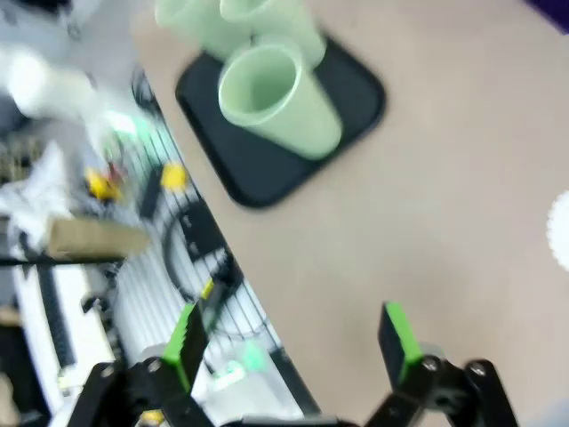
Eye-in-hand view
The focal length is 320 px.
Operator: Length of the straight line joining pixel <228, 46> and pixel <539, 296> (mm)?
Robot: 556mm
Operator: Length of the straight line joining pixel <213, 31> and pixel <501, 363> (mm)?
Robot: 586mm
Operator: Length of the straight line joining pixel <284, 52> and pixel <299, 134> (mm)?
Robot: 85mm
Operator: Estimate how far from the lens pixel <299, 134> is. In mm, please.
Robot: 318mm
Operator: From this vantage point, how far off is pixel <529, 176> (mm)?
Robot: 297mm
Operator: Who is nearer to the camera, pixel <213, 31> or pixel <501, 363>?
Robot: Pixel <501, 363>
